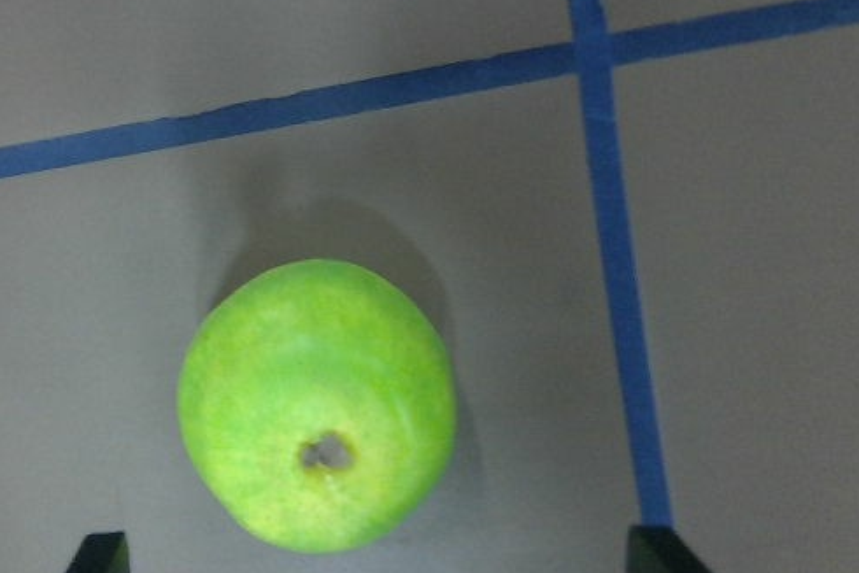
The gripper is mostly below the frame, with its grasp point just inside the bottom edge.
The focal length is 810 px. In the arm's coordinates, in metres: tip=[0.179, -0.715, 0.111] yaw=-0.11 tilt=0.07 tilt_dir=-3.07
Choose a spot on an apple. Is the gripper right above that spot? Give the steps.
Apple: pixel (318, 405)
Spot straight below the gripper: (373, 457)
Error right in the image: about -0.014 m
Error up in the image: about 0.014 m
Image right, in the arm's axes = (cos(yaw), sin(yaw)) = (cos(-0.11), sin(-0.11)) = (0.994, -0.110)
Image up, in the arm's axes = (-sin(yaw), cos(yaw)) = (0.110, 0.994)
Move = error right * image right + error up * image up = -0.014 * (0.994, -0.110) + 0.014 * (0.110, 0.994) = (-0.012, 0.015) m
New position = tip + move = (0.179, -0.715) + (-0.012, 0.015) = (0.167, -0.700) m
Distance to move = sqrt((-0.012)^2 + 0.015^2) = 0.019 m
Lined up (within 0.02 m)? 0.019 < 0.02, so yes
